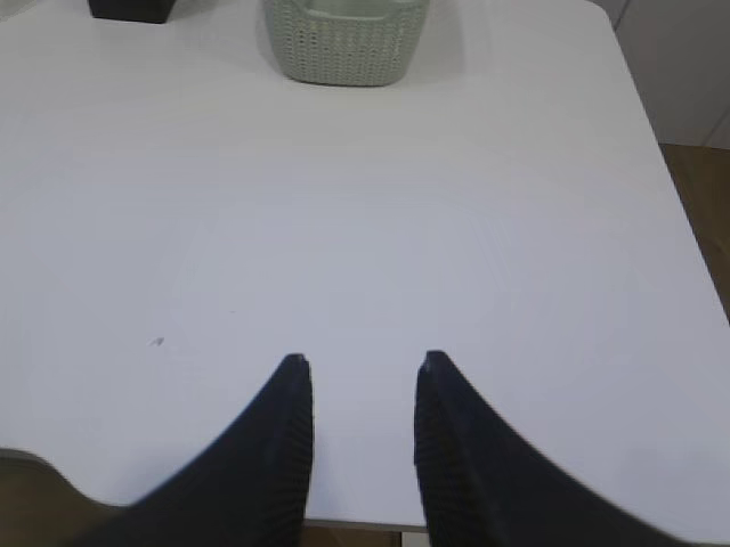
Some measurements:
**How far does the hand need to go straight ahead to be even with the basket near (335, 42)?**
About 0.410 m along the axis.

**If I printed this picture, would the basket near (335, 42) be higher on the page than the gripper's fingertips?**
Yes.

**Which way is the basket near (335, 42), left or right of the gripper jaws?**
Should be left.

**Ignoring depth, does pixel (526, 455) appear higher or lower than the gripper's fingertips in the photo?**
Pixel (526, 455) is lower in the photo.

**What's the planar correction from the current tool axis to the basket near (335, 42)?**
You'd move 0.014 m left and 0.037 m up.

